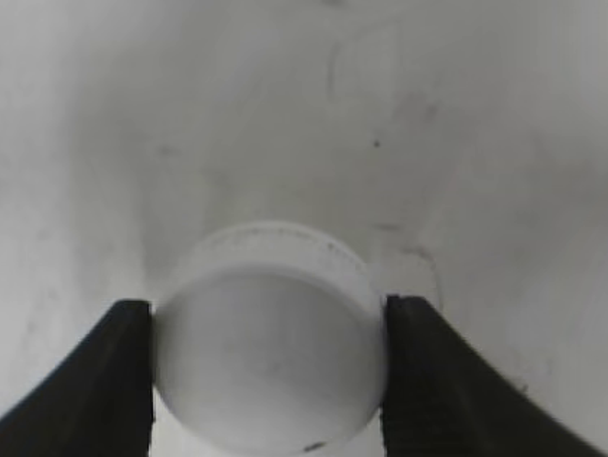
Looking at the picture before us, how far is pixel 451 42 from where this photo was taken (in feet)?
0.387

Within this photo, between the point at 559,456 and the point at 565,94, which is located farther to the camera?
the point at 565,94

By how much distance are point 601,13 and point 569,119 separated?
0.018 m

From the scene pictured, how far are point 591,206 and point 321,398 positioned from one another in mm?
60

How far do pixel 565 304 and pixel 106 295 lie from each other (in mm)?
86

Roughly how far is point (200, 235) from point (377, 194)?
33mm

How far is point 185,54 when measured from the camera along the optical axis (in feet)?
0.381

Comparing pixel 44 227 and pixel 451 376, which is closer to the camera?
pixel 451 376

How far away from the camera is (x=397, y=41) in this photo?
0.117 metres

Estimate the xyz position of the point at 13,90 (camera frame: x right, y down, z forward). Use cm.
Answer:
(-4.8, -2.3, 11.6)

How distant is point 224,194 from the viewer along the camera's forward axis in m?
0.125

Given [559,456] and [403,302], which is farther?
[403,302]

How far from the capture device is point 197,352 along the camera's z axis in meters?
0.112

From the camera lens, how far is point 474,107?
0.400ft

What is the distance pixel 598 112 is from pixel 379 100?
3.8 centimetres

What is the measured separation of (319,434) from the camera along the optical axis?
0.380 ft

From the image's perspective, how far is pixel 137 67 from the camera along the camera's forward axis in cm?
11.6

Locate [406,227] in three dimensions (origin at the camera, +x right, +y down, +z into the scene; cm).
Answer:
(1.9, 0.0, 12.9)

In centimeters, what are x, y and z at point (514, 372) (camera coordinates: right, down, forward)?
(4.1, 2.8, 14.1)

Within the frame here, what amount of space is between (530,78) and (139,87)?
0.217 ft

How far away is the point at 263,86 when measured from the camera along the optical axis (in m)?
0.119
